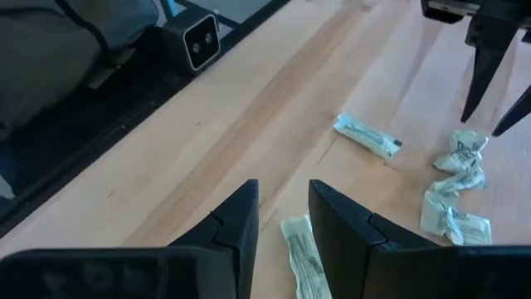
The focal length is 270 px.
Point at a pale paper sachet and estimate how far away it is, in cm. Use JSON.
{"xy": [384, 145], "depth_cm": 22.9}
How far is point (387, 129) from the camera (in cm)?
25.1
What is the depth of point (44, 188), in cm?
21.0
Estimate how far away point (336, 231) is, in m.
0.077
